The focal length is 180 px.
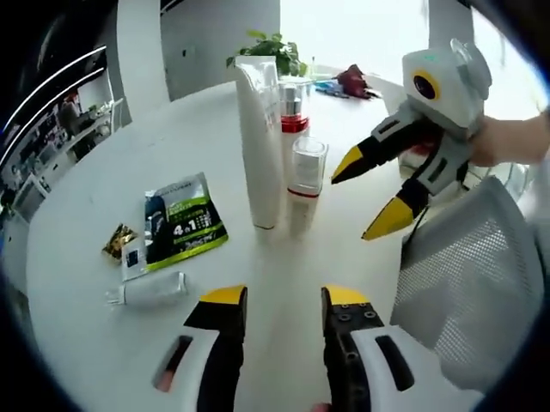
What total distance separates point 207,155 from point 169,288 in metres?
0.280

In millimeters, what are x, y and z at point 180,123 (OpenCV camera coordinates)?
(-347, -290, 524)

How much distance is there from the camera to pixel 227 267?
191mm

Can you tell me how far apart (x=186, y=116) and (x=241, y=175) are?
49.8 cm

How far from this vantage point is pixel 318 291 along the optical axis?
0.568 ft

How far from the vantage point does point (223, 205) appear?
0.256 m

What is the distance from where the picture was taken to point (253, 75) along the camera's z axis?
84 mm

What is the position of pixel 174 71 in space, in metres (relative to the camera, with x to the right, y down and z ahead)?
(-1.896, -2.428, 2.199)

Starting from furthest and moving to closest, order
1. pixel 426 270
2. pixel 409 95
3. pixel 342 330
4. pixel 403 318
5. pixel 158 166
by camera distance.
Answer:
1. pixel 158 166
2. pixel 426 270
3. pixel 403 318
4. pixel 409 95
5. pixel 342 330

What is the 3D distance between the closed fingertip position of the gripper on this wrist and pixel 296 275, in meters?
0.071

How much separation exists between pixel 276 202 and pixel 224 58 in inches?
115.60

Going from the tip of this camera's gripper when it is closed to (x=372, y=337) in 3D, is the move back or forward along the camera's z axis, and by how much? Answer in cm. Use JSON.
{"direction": "back", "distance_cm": 7.3}

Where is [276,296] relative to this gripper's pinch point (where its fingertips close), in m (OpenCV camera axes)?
(0.000, 0.043, 0.046)

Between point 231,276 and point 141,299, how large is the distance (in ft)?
0.407

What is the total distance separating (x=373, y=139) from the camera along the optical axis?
6.41 inches

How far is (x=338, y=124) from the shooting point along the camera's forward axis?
488mm

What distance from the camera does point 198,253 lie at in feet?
0.658

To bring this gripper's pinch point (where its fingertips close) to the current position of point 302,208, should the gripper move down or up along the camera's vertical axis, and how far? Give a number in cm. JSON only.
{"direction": "up", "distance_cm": 4.8}

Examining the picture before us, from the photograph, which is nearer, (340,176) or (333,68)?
(340,176)

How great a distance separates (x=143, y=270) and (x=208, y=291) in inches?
3.84

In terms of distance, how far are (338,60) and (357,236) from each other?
234.0 cm

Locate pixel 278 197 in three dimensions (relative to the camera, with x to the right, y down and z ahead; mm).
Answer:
(0, -7, 164)

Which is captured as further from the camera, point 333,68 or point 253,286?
point 333,68

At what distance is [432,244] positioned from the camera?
0.168 meters

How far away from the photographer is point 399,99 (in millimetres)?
1471

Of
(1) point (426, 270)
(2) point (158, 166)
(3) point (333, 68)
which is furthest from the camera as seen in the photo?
(3) point (333, 68)

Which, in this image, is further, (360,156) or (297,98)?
(360,156)
